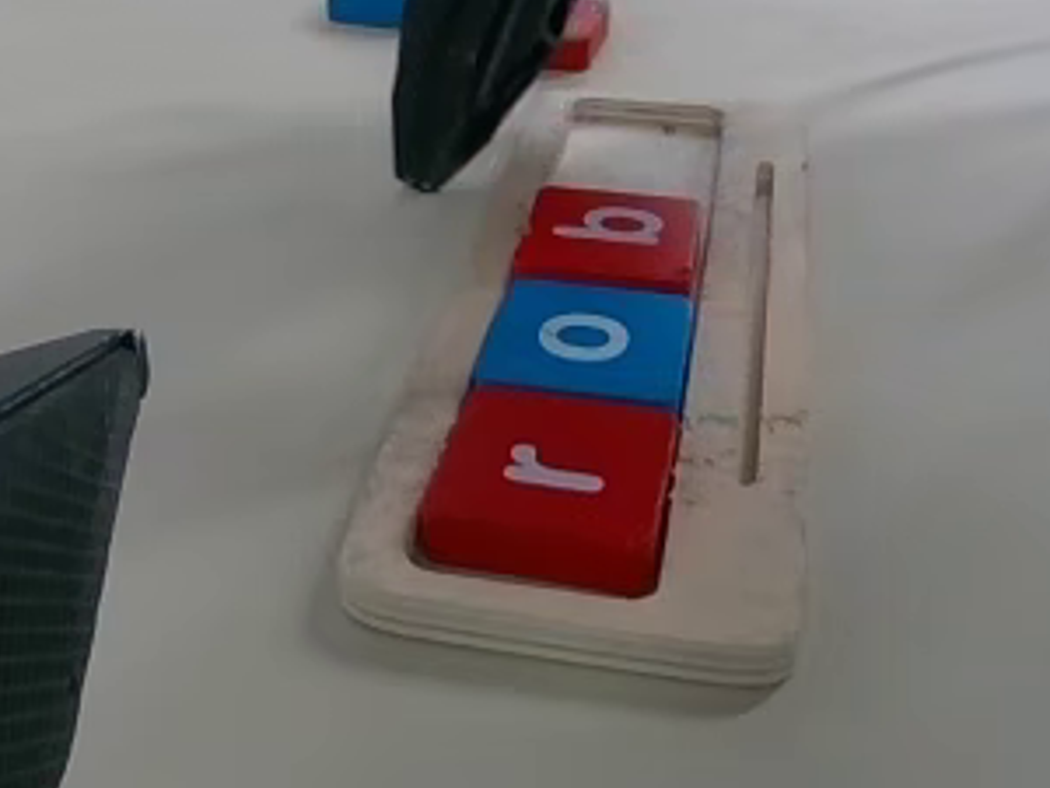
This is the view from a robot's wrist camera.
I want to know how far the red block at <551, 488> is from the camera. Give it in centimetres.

17.9 centimetres

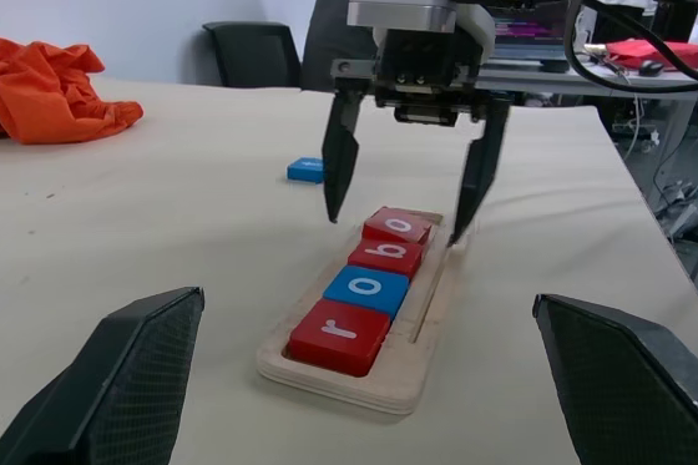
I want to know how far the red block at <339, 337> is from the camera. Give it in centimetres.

17.4 centimetres

